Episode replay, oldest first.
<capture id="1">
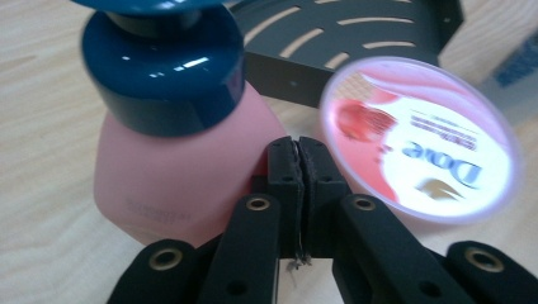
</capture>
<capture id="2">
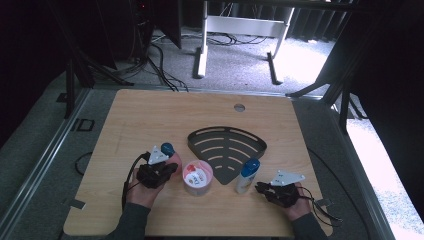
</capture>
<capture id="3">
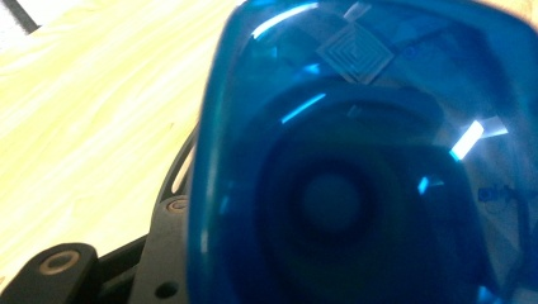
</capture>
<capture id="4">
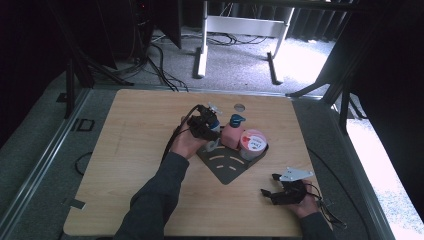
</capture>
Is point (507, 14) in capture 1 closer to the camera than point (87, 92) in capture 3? No.
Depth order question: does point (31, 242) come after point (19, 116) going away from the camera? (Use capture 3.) No.
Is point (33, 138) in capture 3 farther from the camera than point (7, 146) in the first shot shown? Yes.
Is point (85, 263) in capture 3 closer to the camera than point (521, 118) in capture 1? Yes.
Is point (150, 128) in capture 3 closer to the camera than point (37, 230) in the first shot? No.
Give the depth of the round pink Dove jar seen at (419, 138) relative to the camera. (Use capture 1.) 5.1 inches.
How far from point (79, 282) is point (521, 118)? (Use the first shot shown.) 12.6 inches.
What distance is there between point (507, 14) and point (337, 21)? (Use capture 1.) 8.7 inches.
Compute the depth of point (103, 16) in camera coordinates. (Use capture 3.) 11.5 inches.
